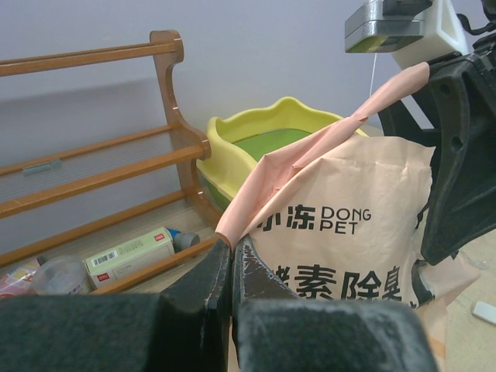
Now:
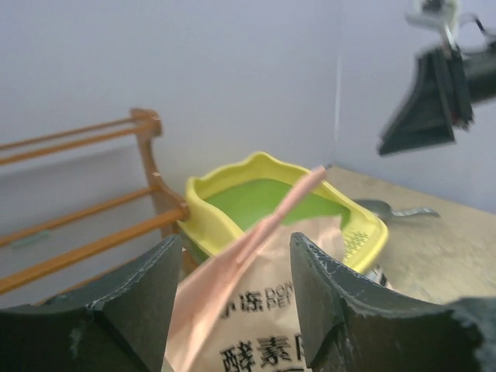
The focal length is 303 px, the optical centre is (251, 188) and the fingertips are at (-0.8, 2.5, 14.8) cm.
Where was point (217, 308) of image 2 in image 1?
[259, 213]
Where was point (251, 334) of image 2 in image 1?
[292, 257]
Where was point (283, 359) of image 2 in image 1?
[322, 295]
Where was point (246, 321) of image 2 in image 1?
[289, 239]
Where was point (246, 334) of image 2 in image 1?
[286, 256]
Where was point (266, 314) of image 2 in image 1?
[316, 236]
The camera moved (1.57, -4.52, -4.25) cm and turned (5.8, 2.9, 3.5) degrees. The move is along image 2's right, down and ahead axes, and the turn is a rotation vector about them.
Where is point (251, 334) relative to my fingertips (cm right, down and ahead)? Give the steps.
Match in image 1: (292, 257)
Lens distortion: small
Corrected for the turn = (292, 257) rotated by (-5.8, -2.9, -3.5) degrees = (283, 287)
Shift in y = 287 - 334 = -47 px
Pixels from centre = 287 - 188 = 99 px
Depth = (focal length * move down - pixels from centre * move ahead) / shift = (303 * (-4.52) - 99 * (-4.25)) / (-47) = (-1369.56 - (-420.75)) / (-47) = -948.81 / (-47) = 20.2 cm
Right of the camera = (x - centre x) * depth / focal length = (251 - 251) * 20.2 / 303 = 0.0 cm
Down from the camera = (y - centre y) * depth / focal length = (334 - 188) * 20.2 / 303 = 9.7 cm
From the fingertips = (right, down, depth) - fingertips = (0.0, 9.7, 20.2) - (-0.8, 2.5, 14.8) = (0.8, 7.2, 5.4) cm
If I closed now, would that point be between the fingertips? no
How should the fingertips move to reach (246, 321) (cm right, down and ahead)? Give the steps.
Match in image 1: (289, 239)
Lens distortion: small
Corrected for the turn = (289, 239) rotated by (-5.8, -2.9, -3.5) degrees = (278, 269)
Shift in y = 269 - 321 = -52 px
Pixels from centre = 269 - 188 = 81 px
Depth = (focal length * move down - pixels from centre * move ahead) / shift = (303 * (-4.52) - 81 * (-4.25)) / (-52) = (-1369.56 - (-344.25)) / (-52) = -1025.31 / (-52) = 19.7 cm
Right of the camera = (x - centre x) * depth / focal length = (246 - 251) * 19.7 / 303 = -0.3 cm
Down from the camera = (y - centre y) * depth / focal length = (321 - 188) * 19.7 / 303 = 8.6 cm
From the fingertips = (right, down, depth) - fingertips = (-0.3, 8.6, 19.7) - (-0.8, 2.5, 14.8) = (0.5, 6.1, 4.9) cm
If I closed now, would that point be between the fingertips? no
